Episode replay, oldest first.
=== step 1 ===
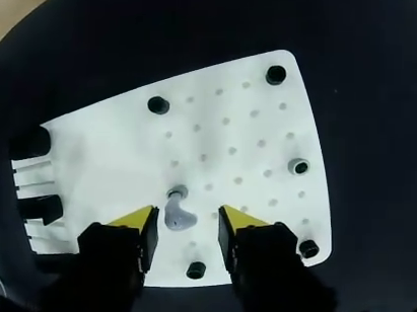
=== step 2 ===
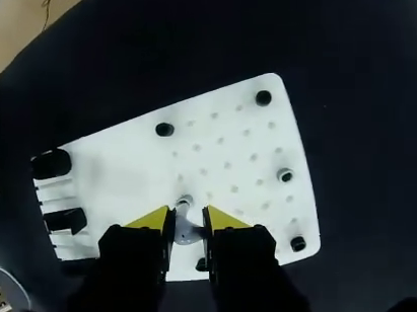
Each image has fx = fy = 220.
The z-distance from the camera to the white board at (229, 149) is 165 millimeters.
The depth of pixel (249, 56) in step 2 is 163 millimeters.
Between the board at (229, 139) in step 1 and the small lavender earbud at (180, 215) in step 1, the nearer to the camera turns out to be the small lavender earbud.
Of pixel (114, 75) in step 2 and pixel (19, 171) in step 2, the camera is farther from pixel (19, 171) in step 2.
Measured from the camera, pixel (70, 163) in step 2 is 191 millimeters away.
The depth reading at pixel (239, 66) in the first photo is 135 millimeters.
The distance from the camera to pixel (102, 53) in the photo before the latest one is 156 millimeters.
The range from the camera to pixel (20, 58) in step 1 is 176 millimeters.
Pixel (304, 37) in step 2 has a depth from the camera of 152 millimeters.
